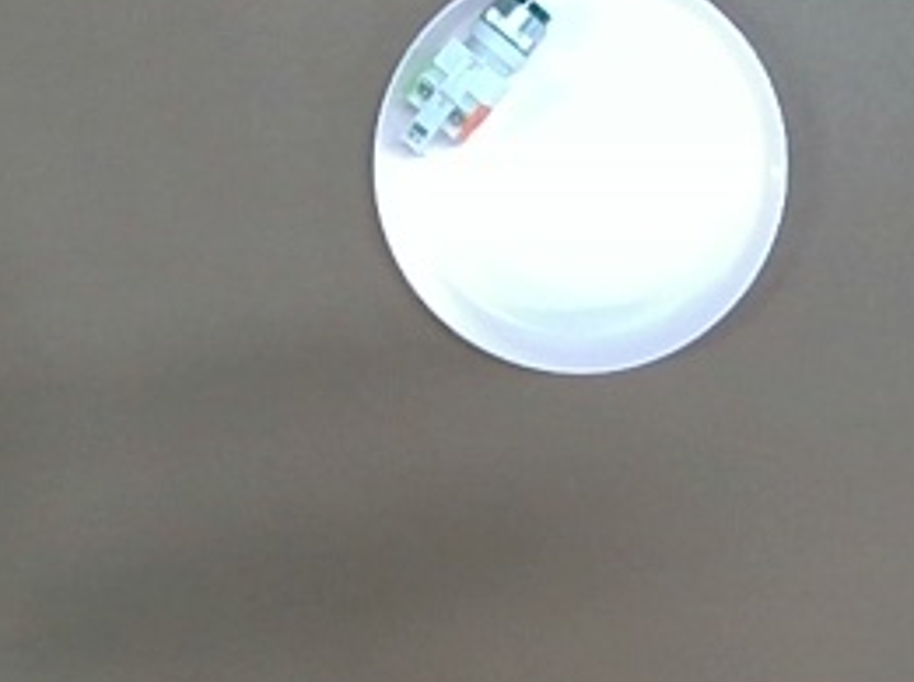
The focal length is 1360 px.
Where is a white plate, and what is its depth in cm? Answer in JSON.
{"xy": [600, 218], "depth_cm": 62.1}
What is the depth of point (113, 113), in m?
0.623
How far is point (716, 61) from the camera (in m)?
0.605
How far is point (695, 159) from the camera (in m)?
0.613
